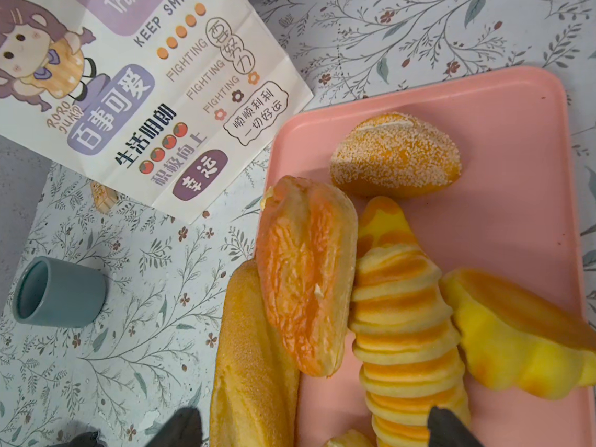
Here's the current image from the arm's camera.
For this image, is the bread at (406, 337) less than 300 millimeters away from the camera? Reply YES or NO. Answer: YES.
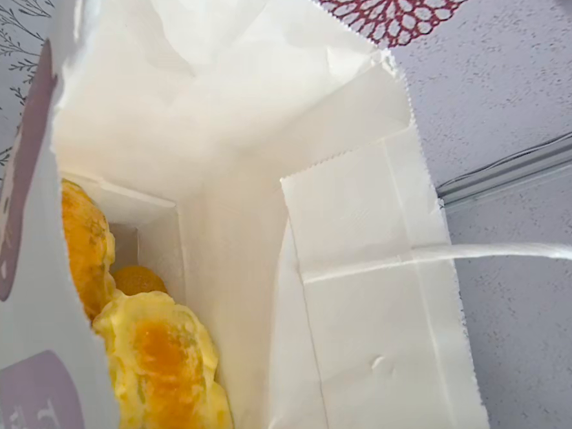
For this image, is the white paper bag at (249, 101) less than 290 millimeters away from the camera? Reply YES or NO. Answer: YES.
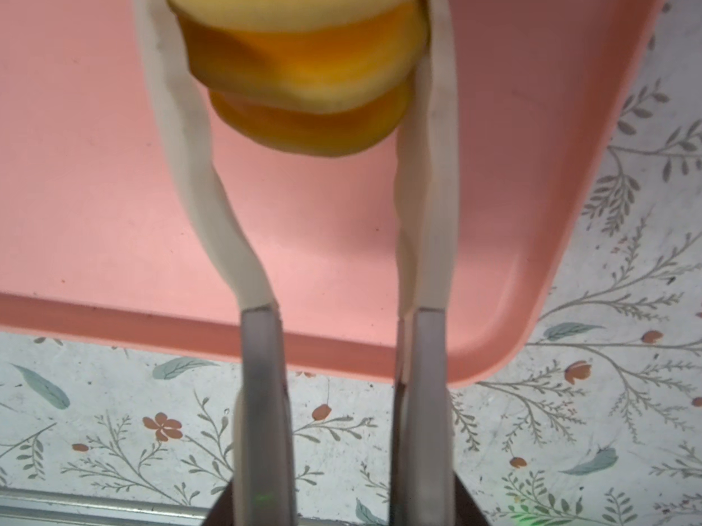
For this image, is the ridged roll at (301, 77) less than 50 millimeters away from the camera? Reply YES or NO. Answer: NO.
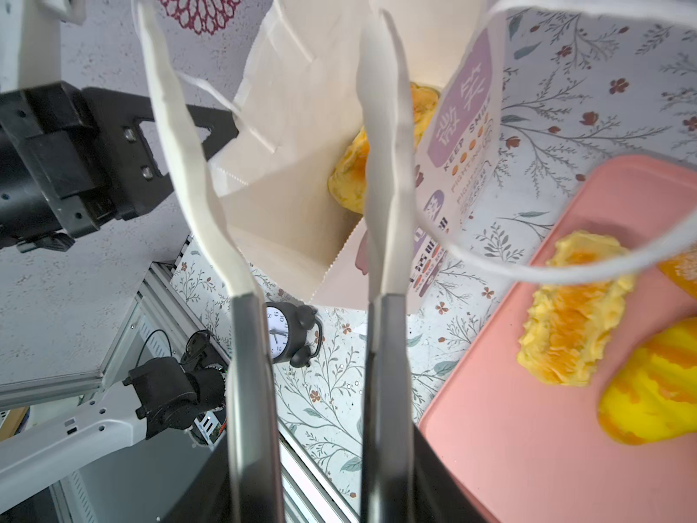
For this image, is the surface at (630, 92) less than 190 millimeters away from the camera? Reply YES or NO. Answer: NO.
